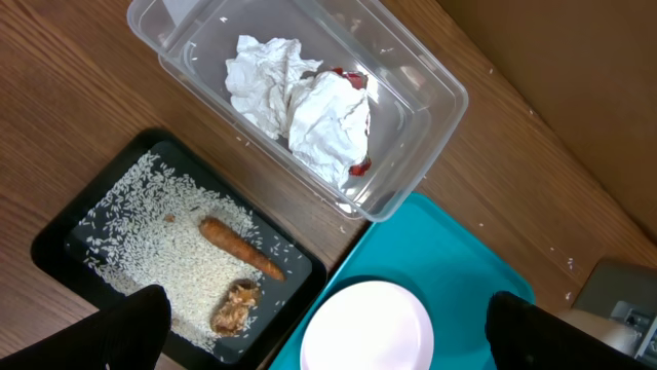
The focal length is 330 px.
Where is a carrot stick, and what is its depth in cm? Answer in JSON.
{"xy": [218, 232], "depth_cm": 38.4}
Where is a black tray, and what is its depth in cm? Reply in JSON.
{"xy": [58, 246], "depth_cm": 36.2}
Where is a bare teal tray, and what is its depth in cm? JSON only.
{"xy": [418, 252], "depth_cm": 47.5}
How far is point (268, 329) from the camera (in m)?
0.421
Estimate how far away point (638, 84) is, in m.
0.382
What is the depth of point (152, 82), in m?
0.387
